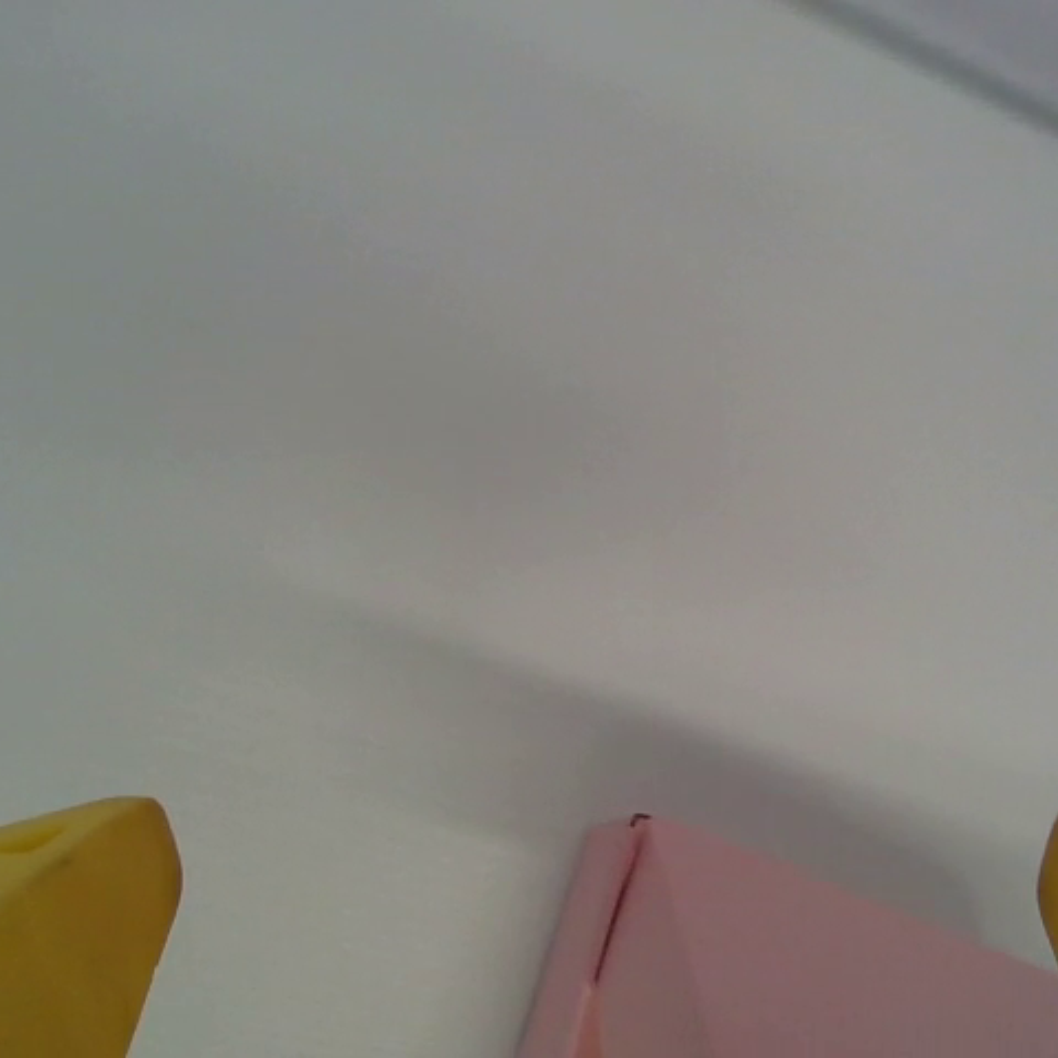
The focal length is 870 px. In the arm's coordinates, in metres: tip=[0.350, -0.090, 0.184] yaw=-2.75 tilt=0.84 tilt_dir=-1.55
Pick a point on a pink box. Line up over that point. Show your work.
Pink box: at (684, 953)
Where the gripper would land: (403, 821)
Error right in the image ≈ 0.070 m
Error up in the image ≈ -0.032 m
Image right, in the arm's axes = (cos(yaw), sin(yaw)) = (cos(-2.75), sin(-2.75)) = (-0.924, -0.382)
Image up, in the arm's axes = (-sin(yaw), cos(yaw)) = (0.382, -0.924)
Move = error right × image right + error up × image up = 0.070 × (-0.924, -0.382) + (-0.032) × (0.382, -0.924) = (-0.077, 0.003) m
Target = tip + move = (0.350, -0.090) + (-0.077, 0.003) = (0.273, -0.087) m
Distance to move = √((-0.077)² + 0.003²) = 0.077 m
Lined up already (within 0.02 m)? 0.077 ≥ 0.02, so no
